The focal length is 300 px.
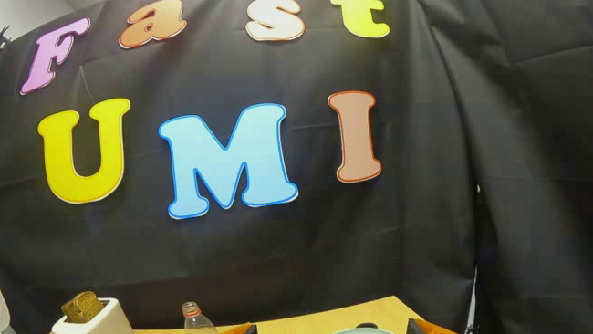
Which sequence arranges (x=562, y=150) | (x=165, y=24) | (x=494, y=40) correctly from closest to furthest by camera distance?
(x=562, y=150)
(x=494, y=40)
(x=165, y=24)

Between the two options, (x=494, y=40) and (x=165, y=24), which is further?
(x=165, y=24)

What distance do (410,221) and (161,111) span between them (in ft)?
2.684

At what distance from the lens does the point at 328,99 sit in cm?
84.0

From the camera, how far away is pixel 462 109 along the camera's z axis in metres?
0.791

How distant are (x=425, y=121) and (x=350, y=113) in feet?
0.790

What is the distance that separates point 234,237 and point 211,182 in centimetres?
17.3

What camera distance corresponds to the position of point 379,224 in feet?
2.662

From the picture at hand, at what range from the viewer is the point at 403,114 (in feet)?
2.882

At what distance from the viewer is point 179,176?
0.733m

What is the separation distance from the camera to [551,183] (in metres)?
0.521

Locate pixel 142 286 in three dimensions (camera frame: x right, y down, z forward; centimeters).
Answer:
(-44.1, 35.3, 67.3)

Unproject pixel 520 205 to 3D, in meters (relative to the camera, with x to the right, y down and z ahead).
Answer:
(0.580, 0.095, 0.596)

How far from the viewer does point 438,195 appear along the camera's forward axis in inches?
31.21

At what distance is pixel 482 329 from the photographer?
0.654m

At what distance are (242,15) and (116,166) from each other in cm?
64.6

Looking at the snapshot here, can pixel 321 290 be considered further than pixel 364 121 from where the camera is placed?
No

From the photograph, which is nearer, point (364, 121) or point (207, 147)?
point (207, 147)

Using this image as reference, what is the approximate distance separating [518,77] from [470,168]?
1.153ft

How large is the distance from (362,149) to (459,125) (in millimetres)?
317

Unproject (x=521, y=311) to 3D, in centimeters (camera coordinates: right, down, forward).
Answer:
(59.8, 42.2, 51.8)

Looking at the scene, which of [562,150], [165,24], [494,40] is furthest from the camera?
[165,24]

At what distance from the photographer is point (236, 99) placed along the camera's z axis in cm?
79.3
